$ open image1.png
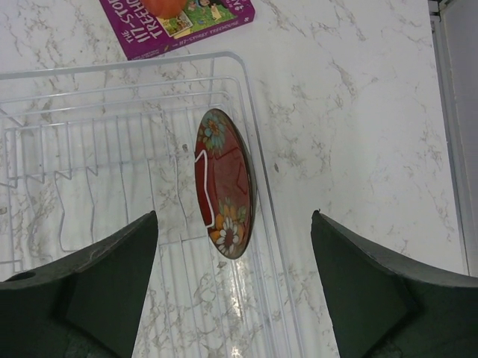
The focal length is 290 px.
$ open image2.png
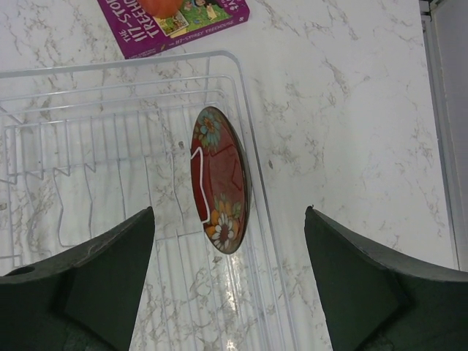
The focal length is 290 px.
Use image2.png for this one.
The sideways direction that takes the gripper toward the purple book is left.
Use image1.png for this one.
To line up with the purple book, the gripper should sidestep left.
